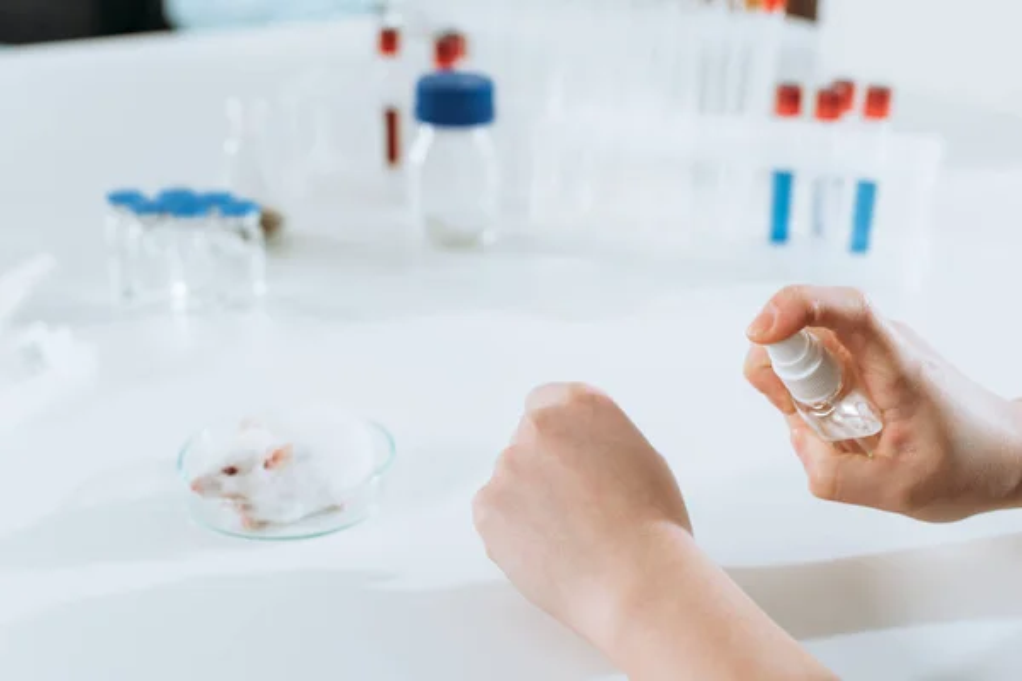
The extra depth of the blue lid at <455, 99> over the spray bottle at <825, 392> is 12.1 inches.
Of the white pump nozzle and the test tube at <869, 186>, the one farther from the camera is the test tube.
Comparing how far the spot at pixel <818, 549> and the spot at pixel <775, 126> are from the camera, the farther is the spot at pixel <775, 126>.
A string stretched from the white pump nozzle at <806, 368> to the blue lid at <455, 99> would measure 15.4 inches.
